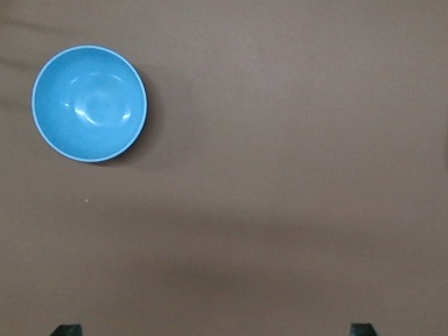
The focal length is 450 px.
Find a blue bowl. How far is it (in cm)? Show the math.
Location: (88, 90)
Edge pixels: (48, 62), (130, 145)
Size in pixels = √((130 - 48)² + (145 - 62)²) = 117 px
True size ≈ 13.3 cm
Distance from the camera = focal length × true size / size in pixels = 450 × 13.3 / 117 = 51.2 cm
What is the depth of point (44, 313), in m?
0.59
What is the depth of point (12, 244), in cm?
58.6
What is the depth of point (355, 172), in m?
0.58
